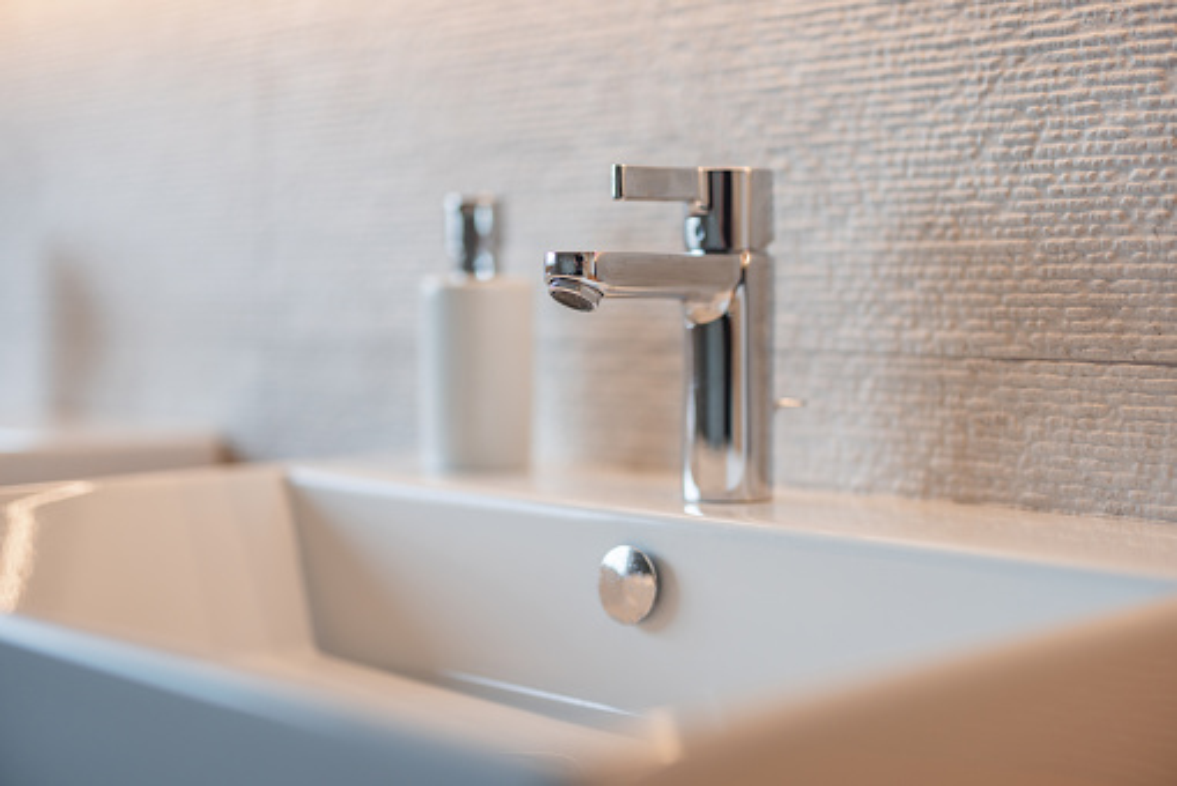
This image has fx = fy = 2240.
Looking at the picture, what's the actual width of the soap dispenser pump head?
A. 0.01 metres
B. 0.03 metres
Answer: B
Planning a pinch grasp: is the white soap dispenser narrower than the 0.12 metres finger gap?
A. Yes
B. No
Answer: A
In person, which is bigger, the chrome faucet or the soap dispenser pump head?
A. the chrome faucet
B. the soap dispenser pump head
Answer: A
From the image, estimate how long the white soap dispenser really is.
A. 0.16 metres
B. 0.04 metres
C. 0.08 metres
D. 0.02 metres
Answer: A
